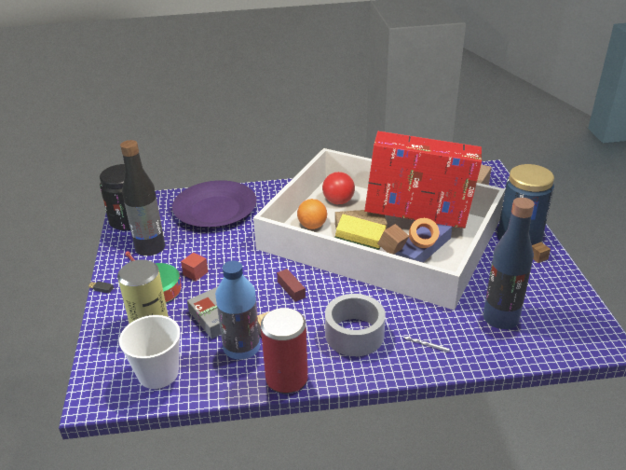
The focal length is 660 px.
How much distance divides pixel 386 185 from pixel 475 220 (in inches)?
8.65

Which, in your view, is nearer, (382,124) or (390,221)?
(390,221)

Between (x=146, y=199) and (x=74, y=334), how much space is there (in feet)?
4.706

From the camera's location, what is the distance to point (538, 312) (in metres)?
1.141

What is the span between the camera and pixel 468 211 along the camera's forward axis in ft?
4.165

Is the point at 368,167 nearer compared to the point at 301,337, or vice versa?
the point at 301,337

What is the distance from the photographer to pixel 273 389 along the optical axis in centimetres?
100.5

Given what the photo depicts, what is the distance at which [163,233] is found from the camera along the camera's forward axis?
135.2cm

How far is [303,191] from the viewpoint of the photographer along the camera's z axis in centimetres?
141.2

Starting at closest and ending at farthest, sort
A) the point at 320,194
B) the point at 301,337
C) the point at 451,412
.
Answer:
the point at 301,337 < the point at 320,194 < the point at 451,412

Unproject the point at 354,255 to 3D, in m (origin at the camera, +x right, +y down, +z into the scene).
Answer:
(0.074, 0.038, 1.190)

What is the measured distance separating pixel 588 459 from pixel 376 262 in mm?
1243

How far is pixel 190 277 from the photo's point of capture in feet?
4.036

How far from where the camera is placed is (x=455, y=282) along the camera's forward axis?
1.115 m

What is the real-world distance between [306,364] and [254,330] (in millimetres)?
106

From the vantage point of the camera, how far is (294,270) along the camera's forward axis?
1245 millimetres

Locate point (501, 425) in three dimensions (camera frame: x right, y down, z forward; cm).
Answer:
(59.0, 59.7, 209.4)
